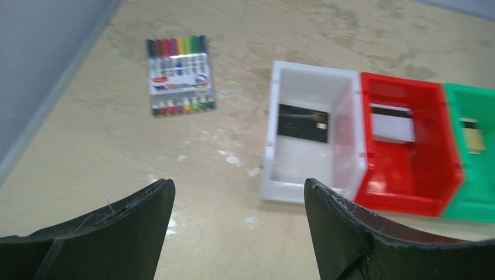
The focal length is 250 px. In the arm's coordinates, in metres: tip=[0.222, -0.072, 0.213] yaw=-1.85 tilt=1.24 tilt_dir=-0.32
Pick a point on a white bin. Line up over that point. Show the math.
White bin: pixel (270, 157)
Going straight down, the gripper lands at: (227, 221)
Gap right in the image: about 0.044 m
Gap up in the image: about 0.065 m
Image right, in the arm's axes = (cos(yaw), sin(yaw)) = (cos(-1.85), sin(-1.85)) = (-0.276, -0.961)
Image up, in the arm's axes = (-sin(yaw), cos(yaw)) = (0.961, -0.276)
Move = gap right * image right + gap up * image up = 0.044 * (-0.276, -0.961) + 0.065 * (0.961, -0.276) = (0.050, -0.060) m
Goal = tip + move = (0.222, -0.072) + (0.050, -0.060) = (0.272, -0.132) m
Length of the move = sqrt(0.050^2 + (-0.060)^2) = 0.078 m
Lined up before moving (within 0.02 m)? 0.078 >= 0.02, so no
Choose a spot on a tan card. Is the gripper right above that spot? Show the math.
Tan card: pixel (474, 136)
Going straight down, the gripper lands at: (227, 221)
Gap right in the image: about 0.386 m
Gap up in the image: about 0.128 m
Image right, in the arm's axes = (cos(yaw), sin(yaw)) = (cos(-1.85), sin(-1.85)) = (-0.276, -0.961)
Image up, in the arm's axes = (-sin(yaw), cos(yaw)) = (0.961, -0.276)
Move = gap right * image right + gap up * image up = 0.386 * (-0.276, -0.961) + 0.128 * (0.961, -0.276) = (0.016, -0.406) m
Goal = tip + move = (0.222, -0.072) + (0.016, -0.406) = (0.238, -0.478) m
Length of the move = sqrt(0.016^2 + (-0.406)^2) = 0.406 m
Lined up (within 0.02 m)? 0.406 >= 0.02, so no
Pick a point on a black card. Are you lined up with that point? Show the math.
Black card: pixel (302, 123)
Going straight down, the gripper lands at: (227, 221)
Gap right in the image: about 0.111 m
Gap up in the image: about 0.147 m
Image right, in the arm's axes = (cos(yaw), sin(yaw)) = (cos(-1.85), sin(-1.85)) = (-0.276, -0.961)
Image up, in the arm's axes = (-sin(yaw), cos(yaw)) = (0.961, -0.276)
Move = gap right * image right + gap up * image up = 0.111 * (-0.276, -0.961) + 0.147 * (0.961, -0.276) = (0.111, -0.147) m
Goal = tip + move = (0.222, -0.072) + (0.111, -0.147) = (0.333, -0.219) m
Length of the move = sqrt(0.111^2 + (-0.147)^2) = 0.184 m
Lined up (within 0.02 m)? 0.184 >= 0.02, so no
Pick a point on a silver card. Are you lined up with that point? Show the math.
Silver card: pixel (392, 125)
Going straight down, the gripper lands at: (227, 221)
Gap right in the image: about 0.245 m
Gap up in the image: about 0.139 m
Image right, in the arm's axes = (cos(yaw), sin(yaw)) = (cos(-1.85), sin(-1.85)) = (-0.276, -0.961)
Image up, in the arm's axes = (-sin(yaw), cos(yaw)) = (0.961, -0.276)
Move = gap right * image right + gap up * image up = 0.245 * (-0.276, -0.961) + 0.139 * (0.961, -0.276) = (0.066, -0.274) m
Goal = tip + move = (0.222, -0.072) + (0.066, -0.274) = (0.288, -0.346) m
Length of the move = sqrt(0.066^2 + (-0.274)^2) = 0.282 m
Lined up (within 0.02 m)? 0.282 >= 0.02, so no
